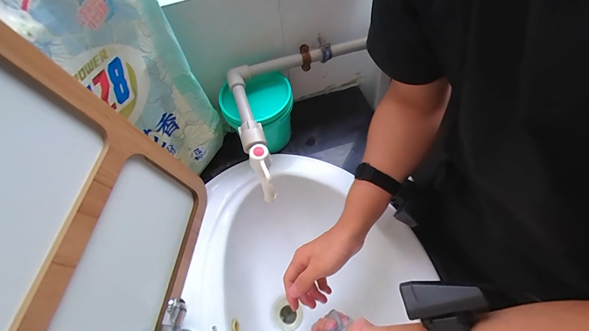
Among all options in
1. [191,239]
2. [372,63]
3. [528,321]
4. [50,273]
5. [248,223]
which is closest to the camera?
[528,321]

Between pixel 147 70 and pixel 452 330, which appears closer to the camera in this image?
pixel 452 330

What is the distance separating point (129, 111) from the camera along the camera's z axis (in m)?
0.416

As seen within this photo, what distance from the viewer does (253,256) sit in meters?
0.547

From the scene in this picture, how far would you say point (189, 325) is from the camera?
1.375 feet

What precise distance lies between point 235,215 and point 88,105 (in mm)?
285

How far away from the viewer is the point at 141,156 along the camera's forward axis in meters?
0.385

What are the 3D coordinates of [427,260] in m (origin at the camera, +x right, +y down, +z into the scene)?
(0.212, 0.152, 0.439)

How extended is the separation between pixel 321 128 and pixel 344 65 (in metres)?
0.146

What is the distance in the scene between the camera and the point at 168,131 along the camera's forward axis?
450mm

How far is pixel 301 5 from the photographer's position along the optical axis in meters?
0.461

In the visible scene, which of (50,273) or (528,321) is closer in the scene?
(528,321)

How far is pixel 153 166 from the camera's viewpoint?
0.410 m

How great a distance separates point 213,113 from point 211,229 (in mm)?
207

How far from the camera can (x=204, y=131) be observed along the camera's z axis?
48.6 centimetres

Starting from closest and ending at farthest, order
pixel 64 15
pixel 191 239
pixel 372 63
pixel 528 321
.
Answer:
pixel 528 321, pixel 64 15, pixel 191 239, pixel 372 63

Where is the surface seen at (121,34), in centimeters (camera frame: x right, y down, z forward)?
(-23.0, -17.4, 36.6)

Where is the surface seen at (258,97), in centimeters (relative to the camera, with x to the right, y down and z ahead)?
(-6.5, -12.1, 49.1)

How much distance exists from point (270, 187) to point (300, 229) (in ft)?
0.749

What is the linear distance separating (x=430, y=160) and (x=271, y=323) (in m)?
0.424

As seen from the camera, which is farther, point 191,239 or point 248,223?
point 248,223

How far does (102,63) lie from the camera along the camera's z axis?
388 mm

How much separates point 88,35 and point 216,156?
0.282 m
